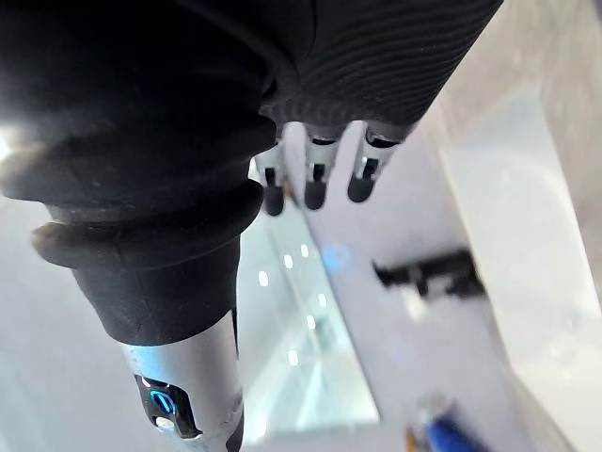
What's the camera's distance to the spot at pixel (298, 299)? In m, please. It's roughly 0.763 m from the lens.
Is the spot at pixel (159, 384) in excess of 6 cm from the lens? Yes
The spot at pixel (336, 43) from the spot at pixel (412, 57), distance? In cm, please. Just about 2.3 cm.
